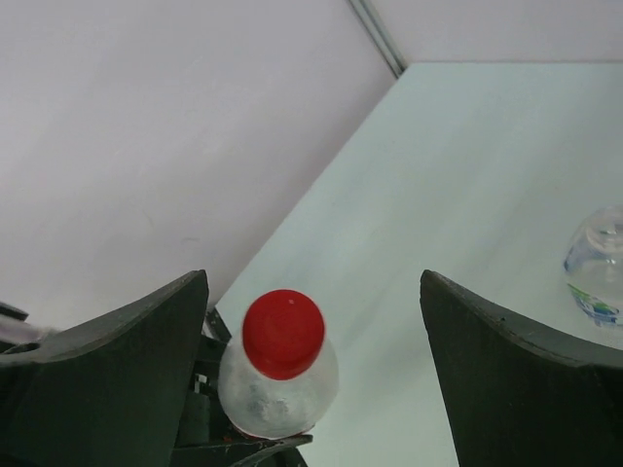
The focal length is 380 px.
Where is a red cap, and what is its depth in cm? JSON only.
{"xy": [284, 323], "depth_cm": 14.6}
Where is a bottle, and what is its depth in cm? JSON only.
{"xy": [594, 262], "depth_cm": 26.7}
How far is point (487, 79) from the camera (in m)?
0.679
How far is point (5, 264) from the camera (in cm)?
65.5
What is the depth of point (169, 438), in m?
0.112
